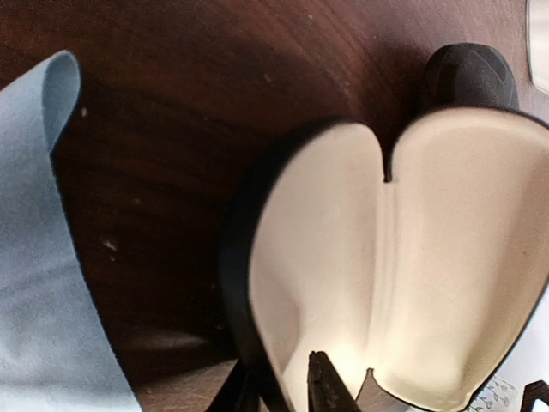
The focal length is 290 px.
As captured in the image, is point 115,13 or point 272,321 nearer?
point 115,13

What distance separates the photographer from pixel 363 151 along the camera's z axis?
8.3 centimetres

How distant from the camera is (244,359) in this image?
0.070 metres

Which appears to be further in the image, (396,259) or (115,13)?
(396,259)

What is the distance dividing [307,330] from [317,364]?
12 millimetres

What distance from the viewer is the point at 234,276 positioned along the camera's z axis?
0.063 metres

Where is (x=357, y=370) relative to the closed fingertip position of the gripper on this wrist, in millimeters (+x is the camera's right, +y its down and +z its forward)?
(36, 24, 33)

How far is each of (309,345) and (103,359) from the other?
6.5cm

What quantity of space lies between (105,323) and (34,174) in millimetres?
43

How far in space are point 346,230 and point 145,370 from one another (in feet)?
0.258

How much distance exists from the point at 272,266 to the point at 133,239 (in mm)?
34

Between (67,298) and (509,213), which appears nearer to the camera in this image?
(67,298)

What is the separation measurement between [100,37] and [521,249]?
13.5 cm

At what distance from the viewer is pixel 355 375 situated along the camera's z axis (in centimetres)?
12.6

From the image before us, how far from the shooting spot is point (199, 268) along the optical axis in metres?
0.075

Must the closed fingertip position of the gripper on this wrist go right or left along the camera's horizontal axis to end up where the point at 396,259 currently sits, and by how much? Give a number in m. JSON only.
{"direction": "right", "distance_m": 0.043}

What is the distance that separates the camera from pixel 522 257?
78 millimetres

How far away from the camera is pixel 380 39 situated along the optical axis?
81mm

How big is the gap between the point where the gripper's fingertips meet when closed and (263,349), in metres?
0.034

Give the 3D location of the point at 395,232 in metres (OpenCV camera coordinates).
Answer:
(0.042, 0.006, 0.101)

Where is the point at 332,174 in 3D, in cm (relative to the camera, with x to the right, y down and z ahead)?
(1.4, -1.1, 7.7)

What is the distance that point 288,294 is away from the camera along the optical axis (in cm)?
7.6

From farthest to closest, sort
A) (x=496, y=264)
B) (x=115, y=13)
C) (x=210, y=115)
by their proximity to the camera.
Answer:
1. (x=496, y=264)
2. (x=210, y=115)
3. (x=115, y=13)

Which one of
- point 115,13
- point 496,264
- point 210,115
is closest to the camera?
point 115,13

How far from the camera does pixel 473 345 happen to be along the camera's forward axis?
0.315 ft

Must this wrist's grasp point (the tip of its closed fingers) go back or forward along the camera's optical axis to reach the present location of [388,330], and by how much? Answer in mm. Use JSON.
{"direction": "forward", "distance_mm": 27}

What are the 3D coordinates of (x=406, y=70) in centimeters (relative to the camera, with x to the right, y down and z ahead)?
(4.7, -5.4, 9.3)
